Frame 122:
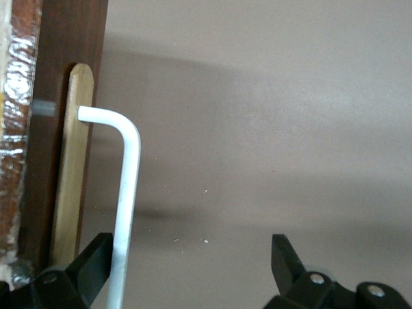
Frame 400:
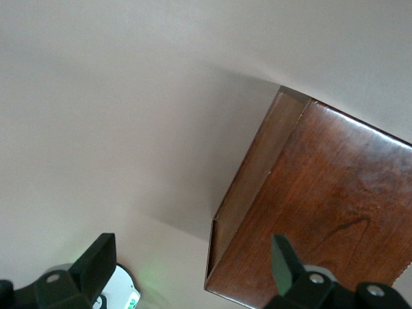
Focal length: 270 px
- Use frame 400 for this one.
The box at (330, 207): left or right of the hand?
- Right
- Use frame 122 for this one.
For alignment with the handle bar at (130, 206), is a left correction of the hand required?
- Yes
